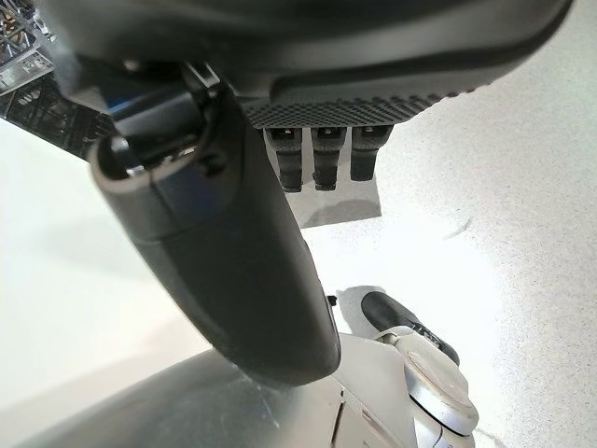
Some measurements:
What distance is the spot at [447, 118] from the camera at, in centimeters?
66.9cm
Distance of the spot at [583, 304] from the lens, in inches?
20.2in
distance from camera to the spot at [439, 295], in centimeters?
57.5cm
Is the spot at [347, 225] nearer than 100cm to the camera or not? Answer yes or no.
Yes
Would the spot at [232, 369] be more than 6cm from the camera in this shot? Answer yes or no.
Yes
